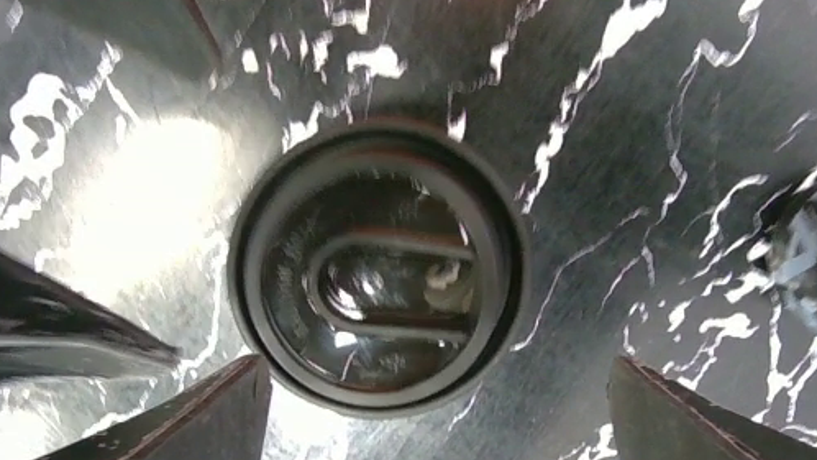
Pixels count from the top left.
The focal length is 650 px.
The span of the black lid from edge to edge is 84 mm.
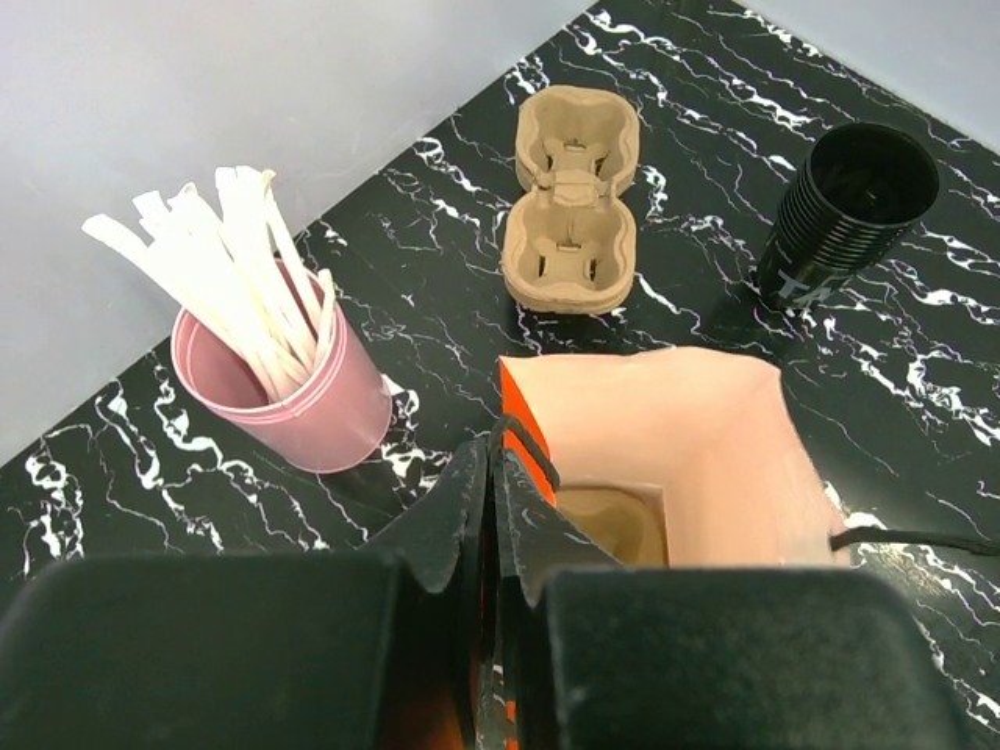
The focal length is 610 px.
The span of the tall black cup from edge to edge is 83 mm.
